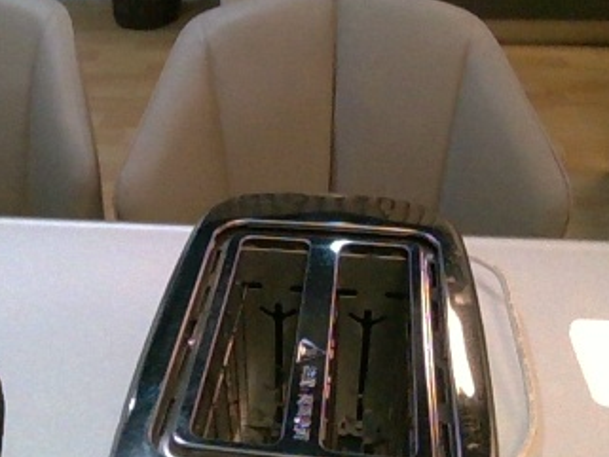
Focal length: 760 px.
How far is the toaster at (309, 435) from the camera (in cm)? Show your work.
True size ≈ 15.1 cm
Edge pixels: (116, 435), (494, 435)
Apparent size = 494 − 116 = 378 px
Distance from the camera = focal length × true size ÷ apparent size = 760 × 15.1 ÷ 378 = 30.4 cm
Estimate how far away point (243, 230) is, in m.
0.423
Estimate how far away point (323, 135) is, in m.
0.928
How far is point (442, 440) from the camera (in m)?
0.296
